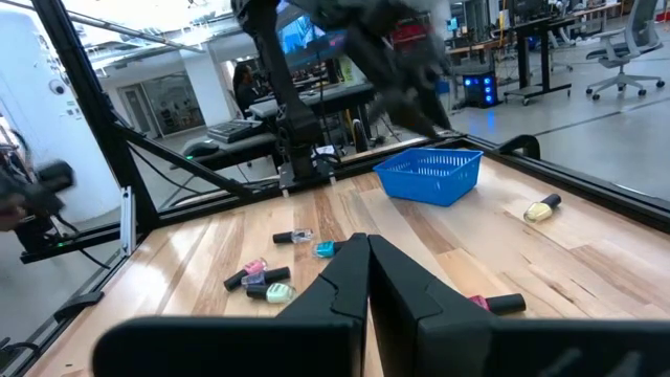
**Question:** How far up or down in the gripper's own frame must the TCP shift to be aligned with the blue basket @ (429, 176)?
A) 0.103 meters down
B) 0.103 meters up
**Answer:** A

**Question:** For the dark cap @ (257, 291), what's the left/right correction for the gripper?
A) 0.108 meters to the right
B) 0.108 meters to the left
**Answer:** B

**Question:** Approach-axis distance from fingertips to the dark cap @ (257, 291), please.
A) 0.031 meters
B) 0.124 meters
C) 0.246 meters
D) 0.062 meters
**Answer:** C

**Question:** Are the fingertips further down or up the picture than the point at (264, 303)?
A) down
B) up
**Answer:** B

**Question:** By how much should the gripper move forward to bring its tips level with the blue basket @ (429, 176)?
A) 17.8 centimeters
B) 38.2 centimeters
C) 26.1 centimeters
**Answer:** B

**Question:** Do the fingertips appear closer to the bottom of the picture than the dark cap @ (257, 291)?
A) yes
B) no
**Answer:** B

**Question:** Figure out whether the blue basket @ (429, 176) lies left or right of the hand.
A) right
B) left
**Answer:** A

